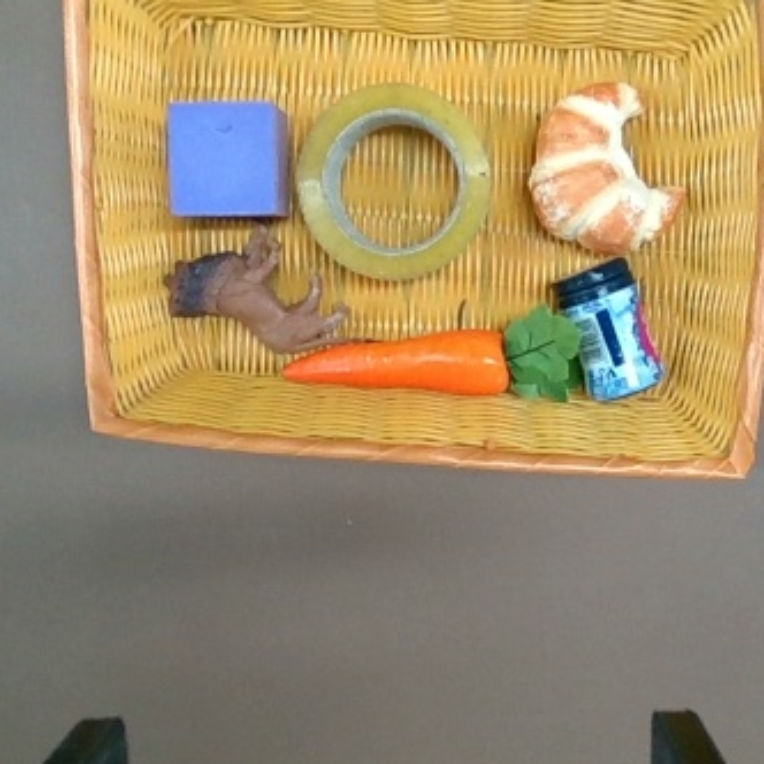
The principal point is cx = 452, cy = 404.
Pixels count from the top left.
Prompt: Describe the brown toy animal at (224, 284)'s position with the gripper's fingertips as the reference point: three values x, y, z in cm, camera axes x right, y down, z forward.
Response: (-12.7, -13.2, 37.4)

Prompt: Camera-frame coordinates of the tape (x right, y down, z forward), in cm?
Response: (-4.1, -16.8, 50.2)

